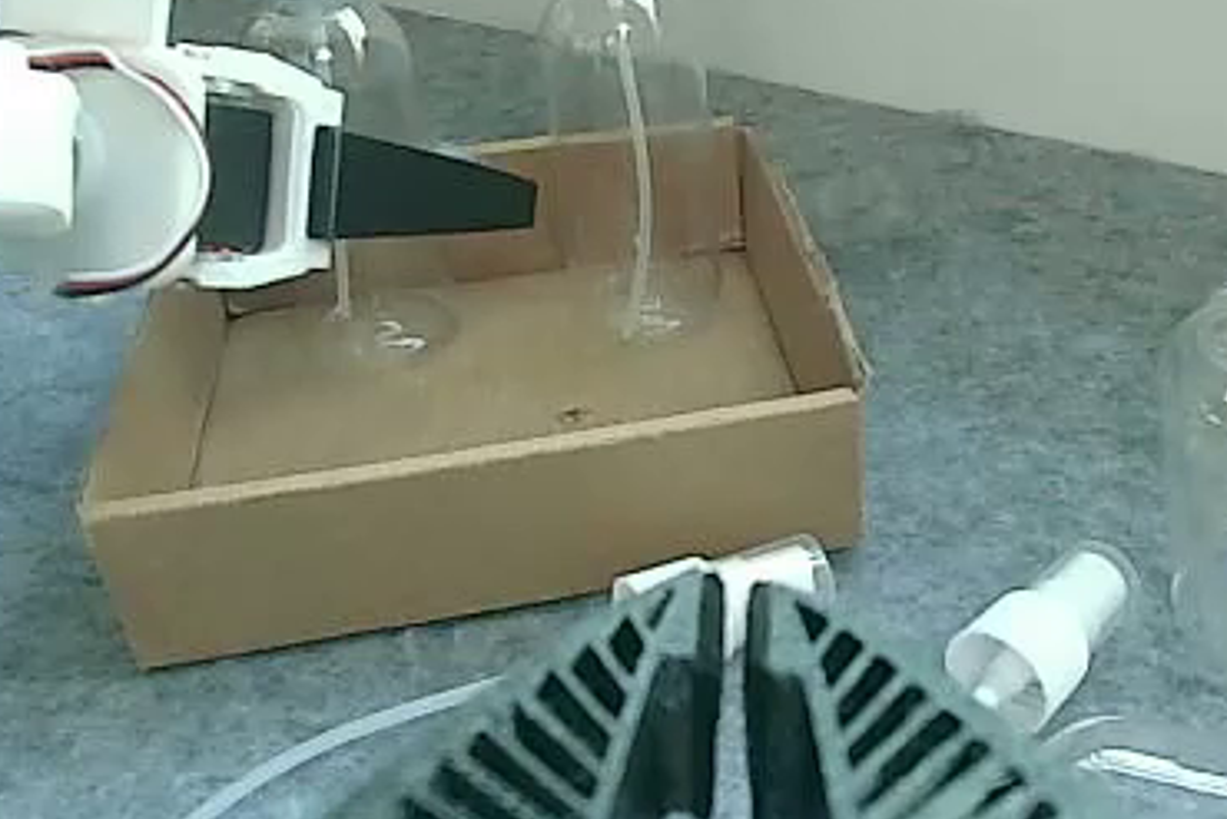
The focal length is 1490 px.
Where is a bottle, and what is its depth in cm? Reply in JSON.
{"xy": [641, 207], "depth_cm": 38.4}
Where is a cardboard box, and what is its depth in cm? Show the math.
Pixel: (273, 502)
Edge pixels: (96, 447), (844, 318)
Apparent span = sqrt((844 - 96)^2 + (447 - 318)^2) = 759 px
True span ≈ 15.6 cm
Depth = focal length * true span / apparent span = 1490 * 15.6 / 759 = 30.6 cm
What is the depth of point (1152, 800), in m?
0.266
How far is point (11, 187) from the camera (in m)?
0.245
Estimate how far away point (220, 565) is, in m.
0.289
